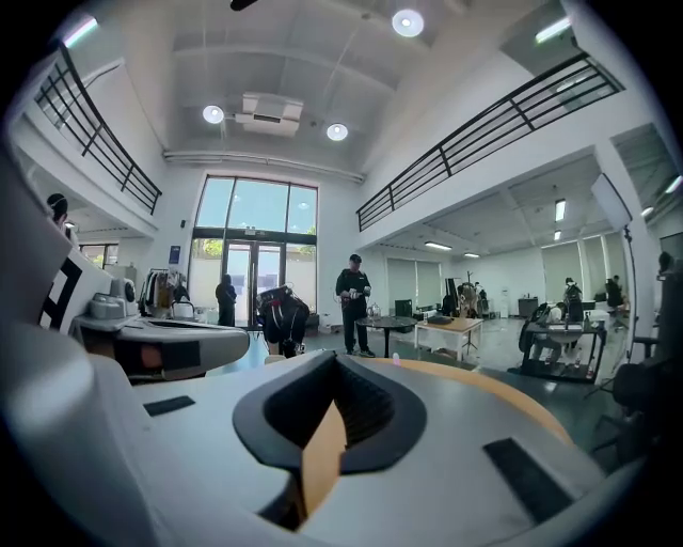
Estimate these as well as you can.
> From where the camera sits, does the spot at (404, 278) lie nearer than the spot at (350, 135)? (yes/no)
No
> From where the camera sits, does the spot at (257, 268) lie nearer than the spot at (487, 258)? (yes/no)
Yes
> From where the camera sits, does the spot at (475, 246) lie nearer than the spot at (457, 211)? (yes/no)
No
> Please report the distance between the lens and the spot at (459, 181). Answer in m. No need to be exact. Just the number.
1.6
